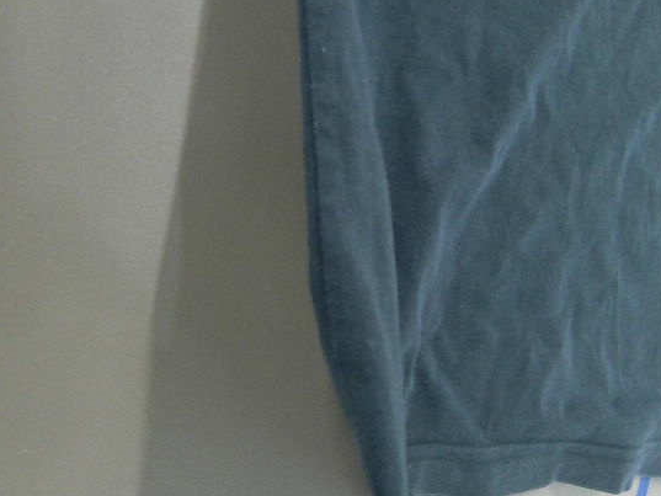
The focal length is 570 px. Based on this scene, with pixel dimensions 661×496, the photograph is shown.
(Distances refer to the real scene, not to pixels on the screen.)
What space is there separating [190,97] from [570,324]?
194mm

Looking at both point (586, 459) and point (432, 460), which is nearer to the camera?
point (432, 460)

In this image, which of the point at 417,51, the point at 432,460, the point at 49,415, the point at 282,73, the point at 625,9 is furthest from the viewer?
the point at 625,9

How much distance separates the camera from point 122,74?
0.16m

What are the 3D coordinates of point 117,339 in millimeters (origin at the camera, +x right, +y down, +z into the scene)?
(-61, 26, 166)

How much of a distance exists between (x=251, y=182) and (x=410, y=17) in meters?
0.08

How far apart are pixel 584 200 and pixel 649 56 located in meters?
0.08

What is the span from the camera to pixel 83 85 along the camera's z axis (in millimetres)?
154

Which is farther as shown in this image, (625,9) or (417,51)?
(625,9)

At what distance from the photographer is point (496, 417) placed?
24.2 centimetres

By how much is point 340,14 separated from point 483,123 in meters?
0.07

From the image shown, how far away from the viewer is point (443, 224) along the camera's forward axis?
0.22m

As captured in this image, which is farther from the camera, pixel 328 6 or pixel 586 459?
pixel 586 459

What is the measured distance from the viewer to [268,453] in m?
0.19

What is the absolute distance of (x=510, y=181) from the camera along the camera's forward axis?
0.23 metres

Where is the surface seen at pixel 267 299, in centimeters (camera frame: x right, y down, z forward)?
(-2.0, 1.7, 18.7)

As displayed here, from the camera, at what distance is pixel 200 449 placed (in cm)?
18.2

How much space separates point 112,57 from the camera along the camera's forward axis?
15.7cm

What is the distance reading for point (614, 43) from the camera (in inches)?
9.99

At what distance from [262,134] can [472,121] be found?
8.6cm

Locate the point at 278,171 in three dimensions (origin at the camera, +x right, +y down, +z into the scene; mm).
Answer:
(-16, -24, 184)

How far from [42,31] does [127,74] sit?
2.2cm

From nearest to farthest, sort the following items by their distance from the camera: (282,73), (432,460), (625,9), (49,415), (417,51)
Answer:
(49,415) < (282,73) < (417,51) < (432,460) < (625,9)
